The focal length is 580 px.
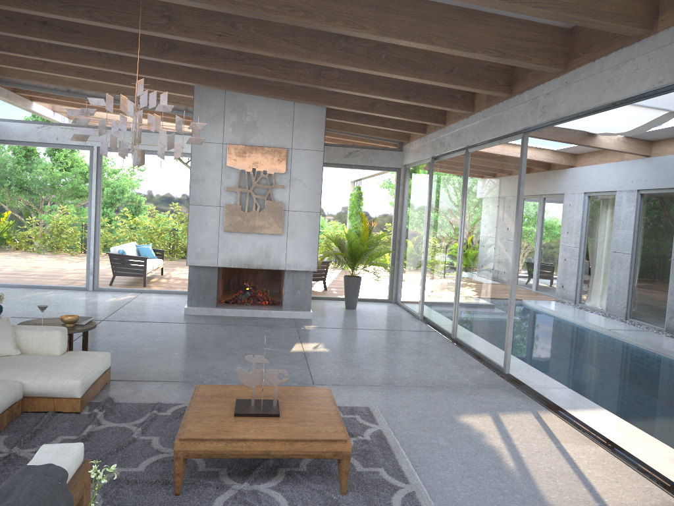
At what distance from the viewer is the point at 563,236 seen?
44.5 ft

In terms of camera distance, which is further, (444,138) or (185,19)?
(444,138)

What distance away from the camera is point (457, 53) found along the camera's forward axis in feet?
17.3

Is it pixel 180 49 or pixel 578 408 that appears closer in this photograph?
pixel 578 408

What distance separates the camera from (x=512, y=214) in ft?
22.0

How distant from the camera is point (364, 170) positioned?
11482mm

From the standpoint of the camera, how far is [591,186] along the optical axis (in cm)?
1252

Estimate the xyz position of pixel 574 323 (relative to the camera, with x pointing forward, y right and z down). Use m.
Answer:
(10.90, 4.43, 1.31)

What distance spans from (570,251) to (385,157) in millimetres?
5032

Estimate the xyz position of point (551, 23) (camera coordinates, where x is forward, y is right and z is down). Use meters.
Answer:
(5.25, 1.93, -2.06)

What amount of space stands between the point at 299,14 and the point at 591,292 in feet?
32.3

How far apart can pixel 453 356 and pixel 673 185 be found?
221 inches

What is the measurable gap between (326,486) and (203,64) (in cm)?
539

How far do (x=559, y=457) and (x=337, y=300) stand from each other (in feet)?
24.3

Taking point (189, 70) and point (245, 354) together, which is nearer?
point (245, 354)

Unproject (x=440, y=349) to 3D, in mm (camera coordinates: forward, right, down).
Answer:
(7741, 1375, 1279)

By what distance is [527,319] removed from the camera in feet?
36.2

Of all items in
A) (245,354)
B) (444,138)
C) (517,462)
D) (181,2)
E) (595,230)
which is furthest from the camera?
(595,230)

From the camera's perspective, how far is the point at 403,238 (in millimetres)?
11352

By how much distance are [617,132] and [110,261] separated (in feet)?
30.5

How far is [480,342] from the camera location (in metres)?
7.45

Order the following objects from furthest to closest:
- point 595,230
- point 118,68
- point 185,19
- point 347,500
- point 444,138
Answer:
point 595,230, point 444,138, point 118,68, point 185,19, point 347,500

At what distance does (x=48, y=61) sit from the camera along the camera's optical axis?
29.7ft
